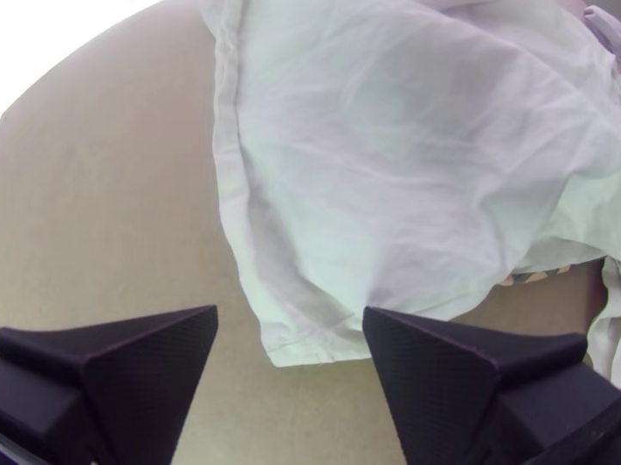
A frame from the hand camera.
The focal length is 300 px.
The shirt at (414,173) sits 14.2 cm from the camera.
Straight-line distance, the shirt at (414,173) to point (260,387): 14.2 cm.
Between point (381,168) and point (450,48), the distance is 8.2 cm.
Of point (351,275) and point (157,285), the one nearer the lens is point (351,275).
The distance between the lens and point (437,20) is 12.5 cm.
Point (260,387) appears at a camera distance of 14.9 cm.
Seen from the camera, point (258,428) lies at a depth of 14.3 cm.
